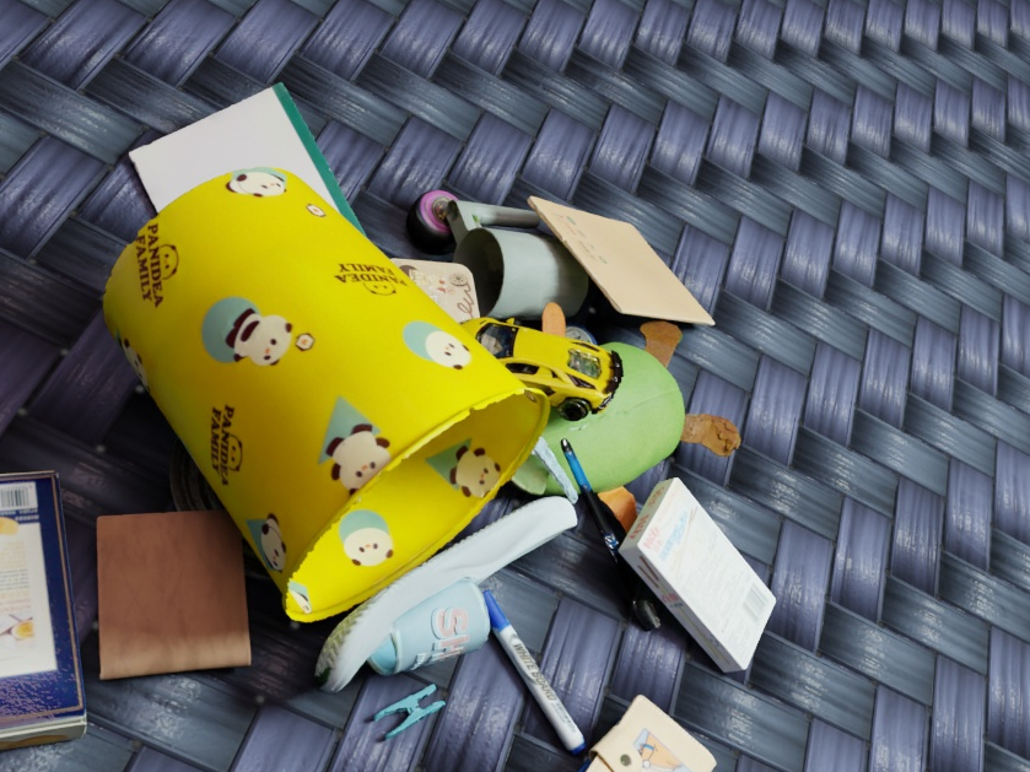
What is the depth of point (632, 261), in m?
1.093
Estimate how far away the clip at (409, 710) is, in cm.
83.8
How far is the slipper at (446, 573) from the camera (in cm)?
84.4
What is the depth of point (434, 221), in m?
1.056
